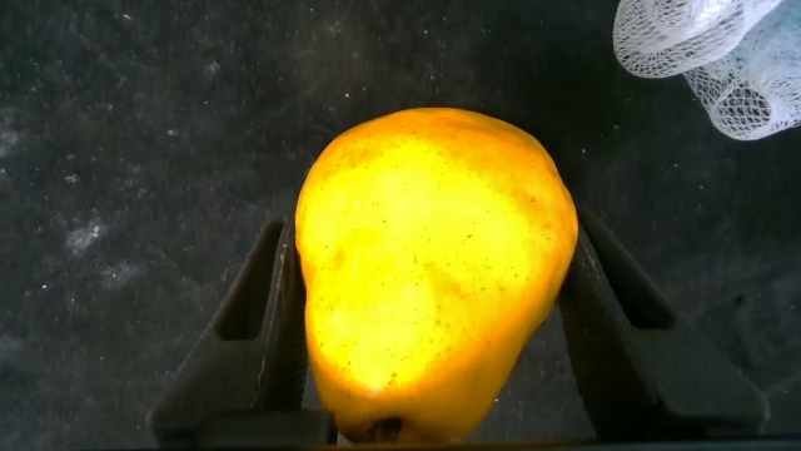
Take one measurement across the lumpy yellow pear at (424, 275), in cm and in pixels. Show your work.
Physical size ≈ 5.5 cm
Opposite edges: (305, 282), (567, 267)
Size in pixels = √((567 − 305)² + (282 − 267)²) = 262 px
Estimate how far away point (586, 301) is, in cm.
8.8
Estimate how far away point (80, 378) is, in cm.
15.0
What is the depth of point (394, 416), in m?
0.065
